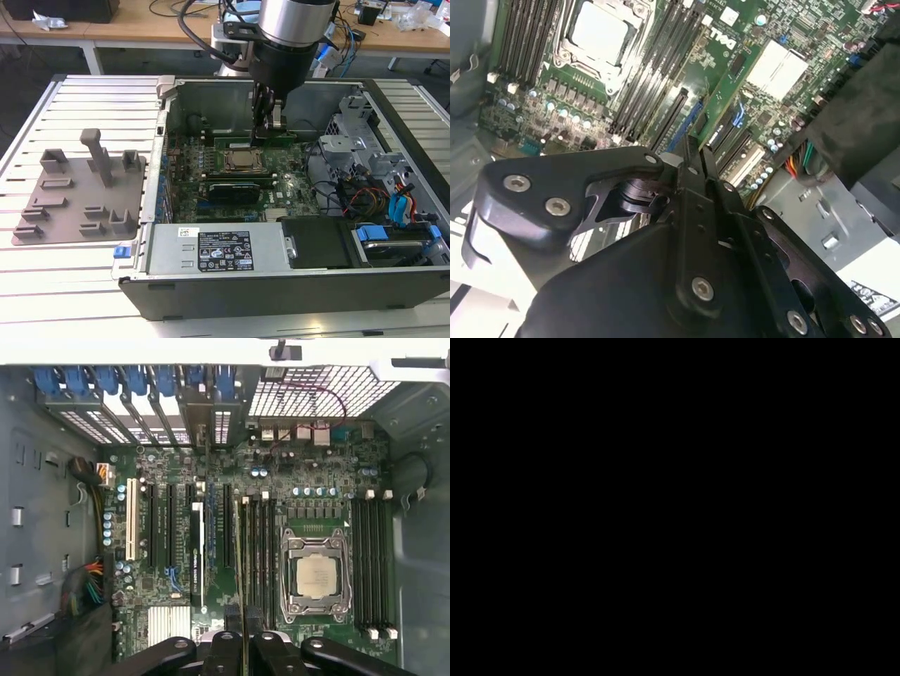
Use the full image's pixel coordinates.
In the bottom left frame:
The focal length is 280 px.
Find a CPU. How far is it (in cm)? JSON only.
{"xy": [314, 574], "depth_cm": 29.9}
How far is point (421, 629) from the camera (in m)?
0.271
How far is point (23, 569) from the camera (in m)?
0.186
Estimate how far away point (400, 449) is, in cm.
29.5
